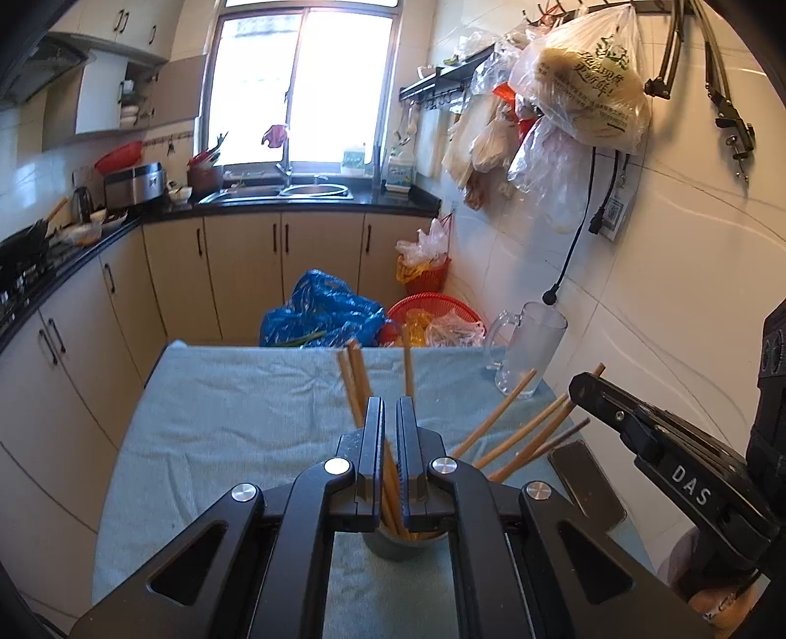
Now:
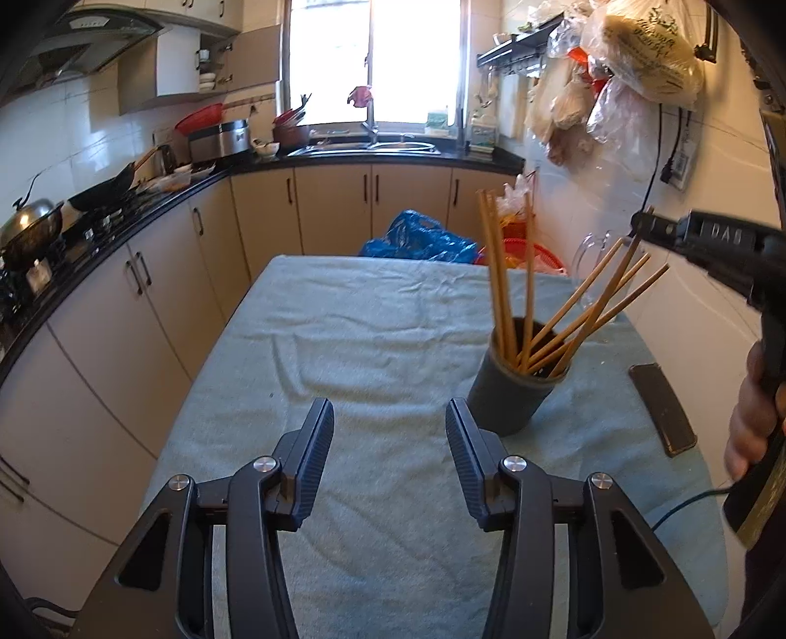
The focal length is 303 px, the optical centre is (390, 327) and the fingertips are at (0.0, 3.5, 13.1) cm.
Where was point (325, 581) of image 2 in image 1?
out of view
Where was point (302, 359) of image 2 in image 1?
[196, 485]
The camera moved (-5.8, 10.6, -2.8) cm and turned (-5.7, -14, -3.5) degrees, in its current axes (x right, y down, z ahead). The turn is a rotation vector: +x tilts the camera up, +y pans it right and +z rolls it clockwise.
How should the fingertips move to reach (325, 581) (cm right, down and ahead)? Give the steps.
In image 1: out of view, so can't triangulate
Depth by eye ≈ 17.5 cm
Right of the camera ≈ -5.3 cm
Down from the camera ≈ 20.4 cm
Offset = (right, down, depth) - fingertips = (-5.3, 20.4, 17.5) - (0.0, 3.5, 13.1) = (-5.3, 16.9, 4.4) cm
Between the fingers? no
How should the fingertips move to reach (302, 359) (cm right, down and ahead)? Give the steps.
In image 1: (196, 485)
Lens distortion: too large to triangulate
Depth by eye ≈ 36.3 cm
Right of the camera ≈ -11.0 cm
Down from the camera ≈ 4.0 cm
Offset = (right, down, depth) - fingertips = (-11.0, 4.0, 36.3) - (0.0, 3.5, 13.1) = (-11.0, 0.5, 23.2) cm
Between the fingers? no
